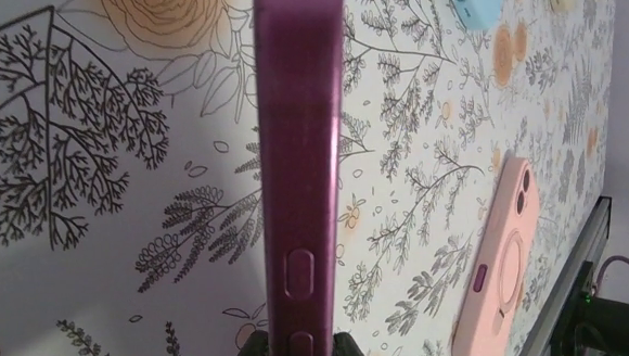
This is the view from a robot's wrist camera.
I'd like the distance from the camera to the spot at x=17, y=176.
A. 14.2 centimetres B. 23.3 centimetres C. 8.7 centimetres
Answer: C
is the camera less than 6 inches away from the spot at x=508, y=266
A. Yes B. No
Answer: B
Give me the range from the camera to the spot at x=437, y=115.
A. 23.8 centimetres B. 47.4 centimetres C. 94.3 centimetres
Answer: A
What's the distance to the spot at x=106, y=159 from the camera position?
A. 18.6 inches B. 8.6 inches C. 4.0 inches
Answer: C
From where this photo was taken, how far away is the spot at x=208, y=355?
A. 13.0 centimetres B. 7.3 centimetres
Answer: A
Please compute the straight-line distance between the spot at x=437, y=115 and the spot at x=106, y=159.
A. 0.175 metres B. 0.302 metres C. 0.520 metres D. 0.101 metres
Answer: A
